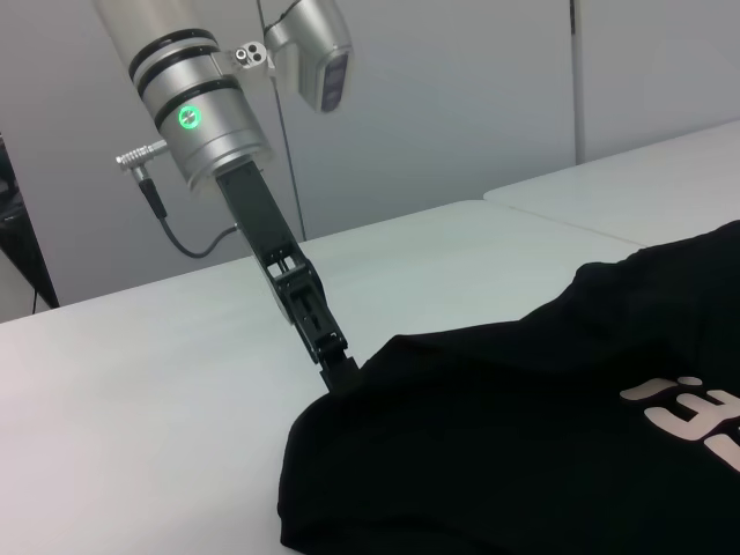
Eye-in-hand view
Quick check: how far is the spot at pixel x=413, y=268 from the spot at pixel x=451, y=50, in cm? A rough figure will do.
35
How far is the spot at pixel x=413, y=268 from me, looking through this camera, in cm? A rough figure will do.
68
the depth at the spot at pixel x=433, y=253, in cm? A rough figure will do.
71
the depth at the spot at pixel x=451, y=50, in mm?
885
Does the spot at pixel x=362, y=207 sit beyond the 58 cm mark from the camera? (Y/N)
Y
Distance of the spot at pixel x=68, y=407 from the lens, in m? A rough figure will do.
0.52
